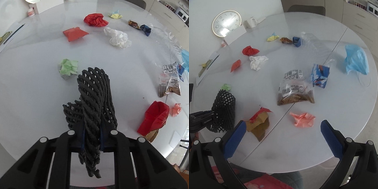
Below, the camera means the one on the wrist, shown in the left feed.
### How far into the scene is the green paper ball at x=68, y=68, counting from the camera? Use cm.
15.8 centimetres.

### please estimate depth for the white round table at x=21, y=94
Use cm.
15.5 centimetres.

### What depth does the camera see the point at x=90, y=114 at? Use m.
0.093 metres.

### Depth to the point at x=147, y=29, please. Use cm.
24.6 centimetres.

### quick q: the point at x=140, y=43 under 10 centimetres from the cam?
Nope.

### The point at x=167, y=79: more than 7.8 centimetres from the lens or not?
Yep.

